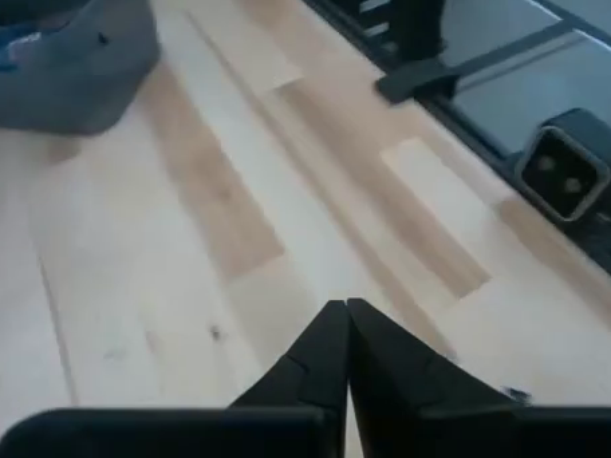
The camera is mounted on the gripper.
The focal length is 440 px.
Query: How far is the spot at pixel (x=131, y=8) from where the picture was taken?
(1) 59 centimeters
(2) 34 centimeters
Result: 2
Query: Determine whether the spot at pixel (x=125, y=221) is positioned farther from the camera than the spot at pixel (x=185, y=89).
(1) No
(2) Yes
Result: 1
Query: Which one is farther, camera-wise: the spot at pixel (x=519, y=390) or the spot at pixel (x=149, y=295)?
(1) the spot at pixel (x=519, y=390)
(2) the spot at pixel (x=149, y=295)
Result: 2
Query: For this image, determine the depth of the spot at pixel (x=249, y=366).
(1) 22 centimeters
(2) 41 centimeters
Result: 1
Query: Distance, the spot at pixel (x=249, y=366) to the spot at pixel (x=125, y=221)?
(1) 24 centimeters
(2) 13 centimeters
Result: 2
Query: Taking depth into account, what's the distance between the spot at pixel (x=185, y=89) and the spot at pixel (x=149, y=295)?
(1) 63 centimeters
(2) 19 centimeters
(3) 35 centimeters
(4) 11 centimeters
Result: 2
